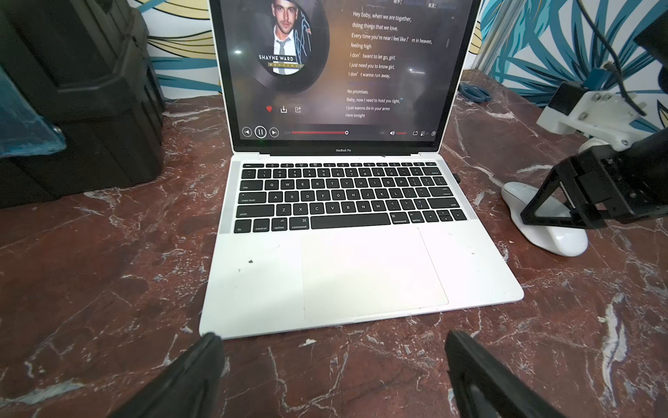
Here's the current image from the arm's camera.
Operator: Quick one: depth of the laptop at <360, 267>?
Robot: Roughly 23.8 cm.
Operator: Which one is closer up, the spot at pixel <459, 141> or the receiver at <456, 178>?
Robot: The receiver at <456, 178> is closer to the camera.
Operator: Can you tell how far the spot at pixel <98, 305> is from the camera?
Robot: Maybe 19.9 cm.
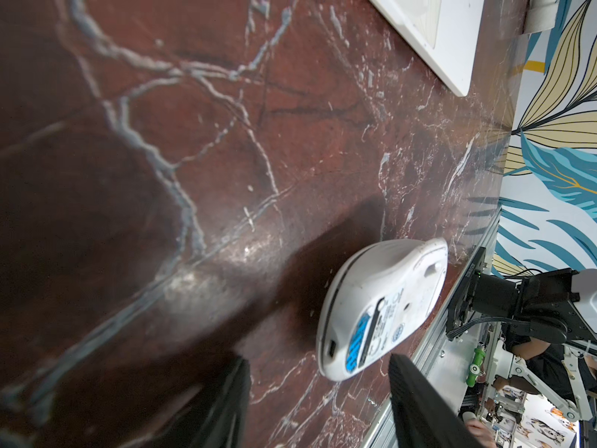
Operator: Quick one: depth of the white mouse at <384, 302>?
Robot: Roughly 11.3 cm.
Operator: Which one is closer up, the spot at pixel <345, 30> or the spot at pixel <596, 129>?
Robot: The spot at pixel <345, 30> is closer to the camera.
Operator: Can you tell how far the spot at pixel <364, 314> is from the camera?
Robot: Maybe 10.3 cm.
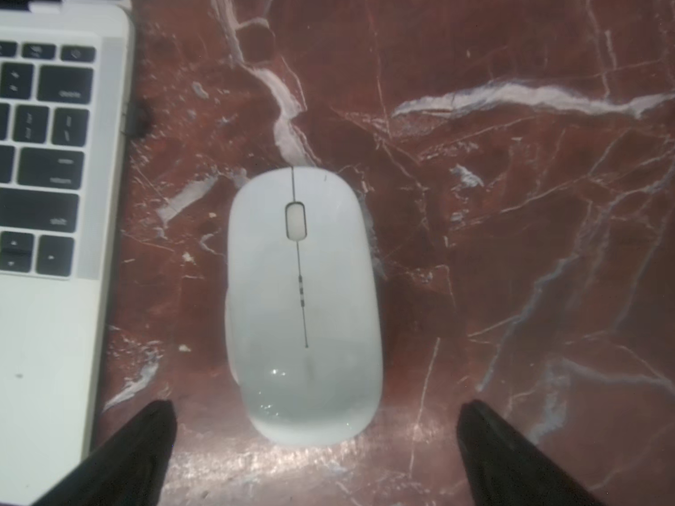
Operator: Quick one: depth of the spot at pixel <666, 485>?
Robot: Roughly 15.0 cm.
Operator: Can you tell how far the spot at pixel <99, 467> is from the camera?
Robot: Maybe 6.4 cm.
